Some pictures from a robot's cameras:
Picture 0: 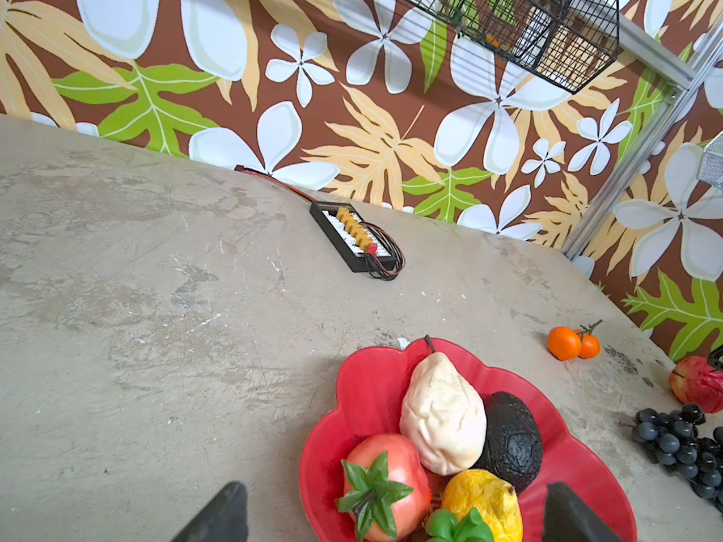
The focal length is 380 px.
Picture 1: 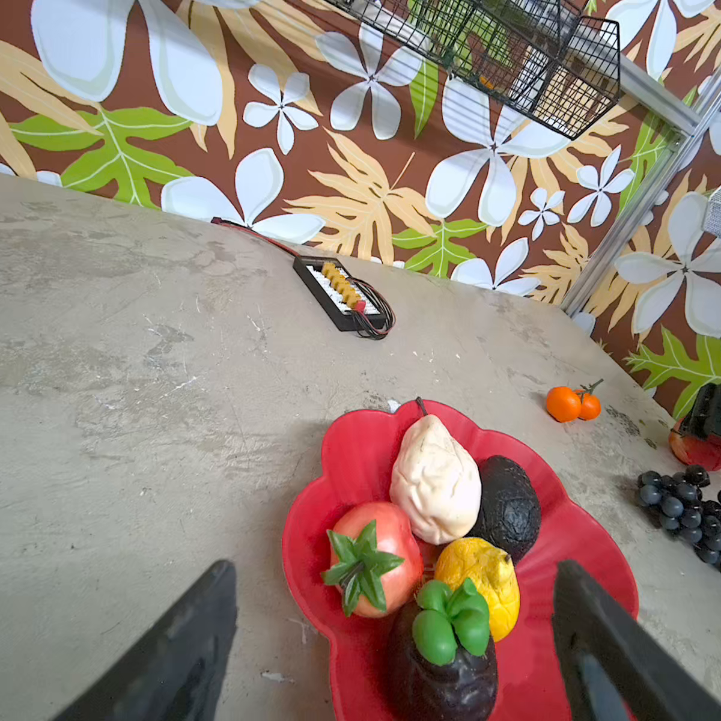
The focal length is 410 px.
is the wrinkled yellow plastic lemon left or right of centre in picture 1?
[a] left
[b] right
[b] right
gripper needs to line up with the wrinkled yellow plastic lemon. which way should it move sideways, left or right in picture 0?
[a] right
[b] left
[a] right
